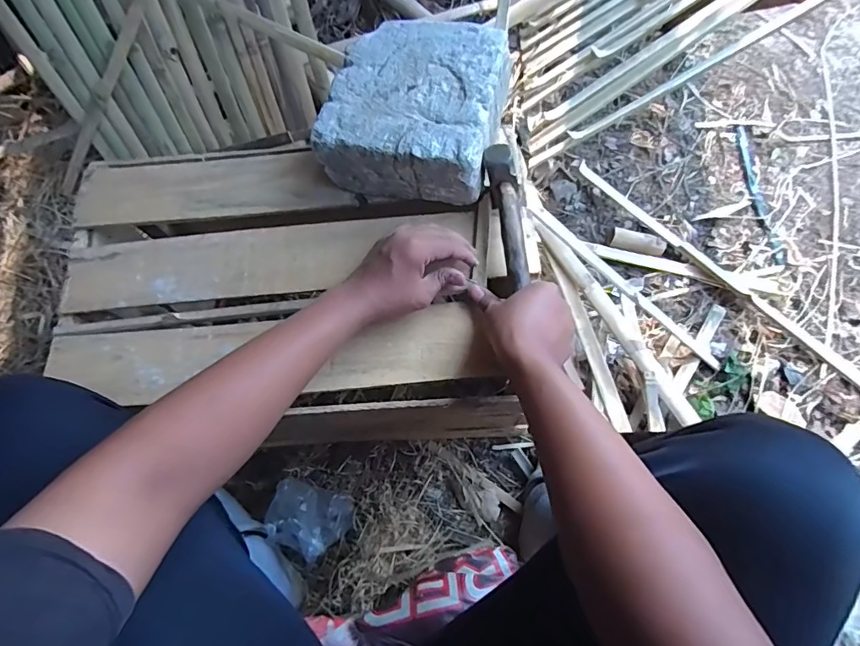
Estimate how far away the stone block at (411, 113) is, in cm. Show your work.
Edge pixels: (313, 124), (500, 122)
Actual size ≈ 22.6 cm
Size in pixels = sqrt((500 - 313)^2 + (124 - 122)^2) = 187 px
Focal length ≈ 470 px
Depth = focal length * actual size / size in pixels = 470 * 22.6 / 187 = 56.8 cm
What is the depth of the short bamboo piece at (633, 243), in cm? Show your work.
Edge pixels: (607, 235), (667, 248)
Actual size ≈ 12.1 cm
Size in pixels = sqrt((667 - 607)^2 + (248 - 235)^2) = 61 px
Depth = focal length * actual size / size in pixels = 470 * 12.1 / 61 = 93.2 cm
